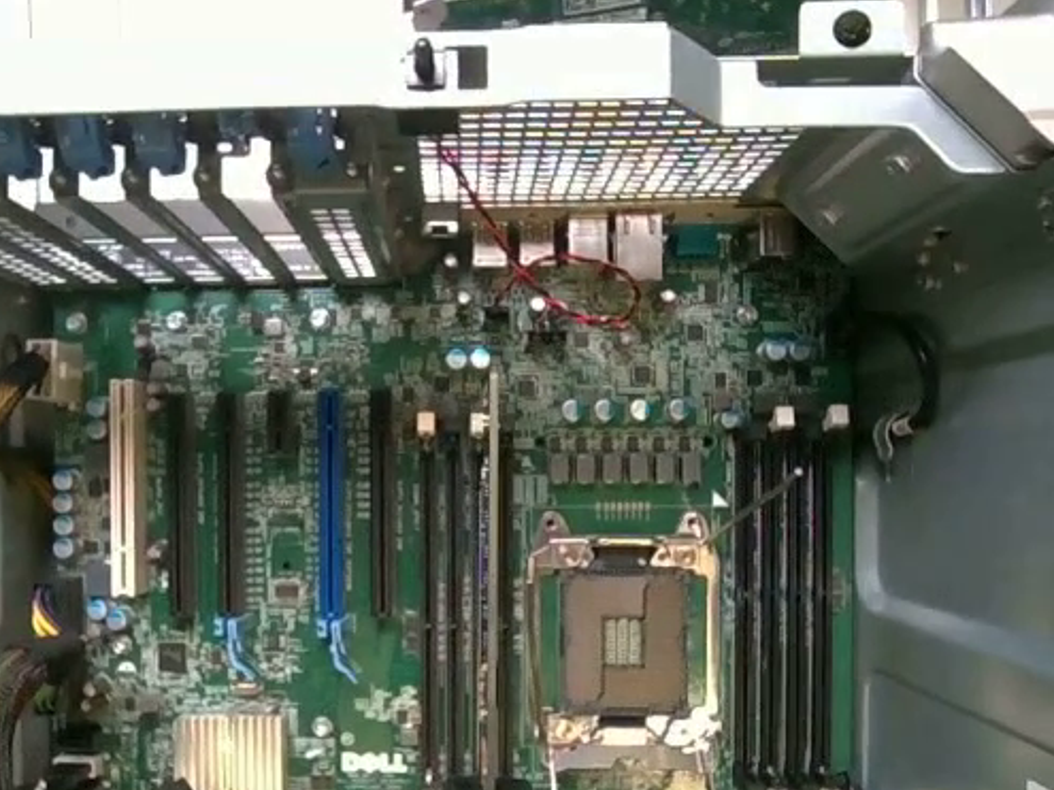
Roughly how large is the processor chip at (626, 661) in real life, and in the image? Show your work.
Physical span ≈ 5.5 cm
Edge pixels: (626, 575), (626, 714)
Apparent span = 714 - 575 = 139 px
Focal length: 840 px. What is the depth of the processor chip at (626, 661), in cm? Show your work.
Depth = focal length × physical span / apparent span = 840 × 5.5 / 139 = 33.2 cm
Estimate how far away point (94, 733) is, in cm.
34.1
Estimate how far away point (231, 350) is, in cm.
34.2
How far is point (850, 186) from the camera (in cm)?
24.3
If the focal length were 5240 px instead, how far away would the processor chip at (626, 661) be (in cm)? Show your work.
Depth = focal length × physical span / apparent span = 5240 × 5.5 / 139 = 207.3 cm
